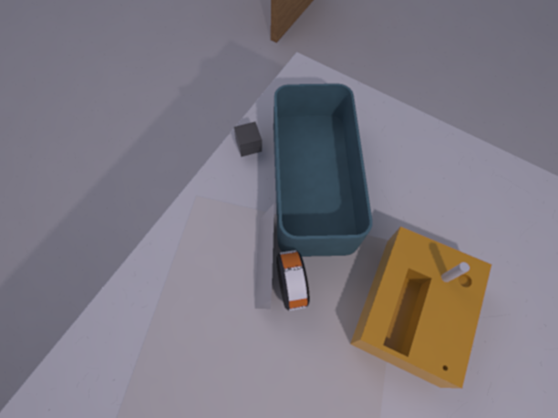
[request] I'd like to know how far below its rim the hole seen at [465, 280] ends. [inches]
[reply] 0.3
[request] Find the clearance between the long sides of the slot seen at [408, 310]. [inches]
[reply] 1.4
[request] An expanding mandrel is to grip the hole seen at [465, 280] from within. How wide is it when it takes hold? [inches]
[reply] 0.7
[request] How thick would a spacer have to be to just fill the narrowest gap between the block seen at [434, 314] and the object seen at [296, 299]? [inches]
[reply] 3.1
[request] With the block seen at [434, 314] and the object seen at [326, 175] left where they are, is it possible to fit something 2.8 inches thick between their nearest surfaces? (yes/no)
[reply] No.
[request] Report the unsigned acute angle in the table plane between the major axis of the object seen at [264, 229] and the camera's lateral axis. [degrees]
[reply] 89
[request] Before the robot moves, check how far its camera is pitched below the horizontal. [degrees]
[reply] 66
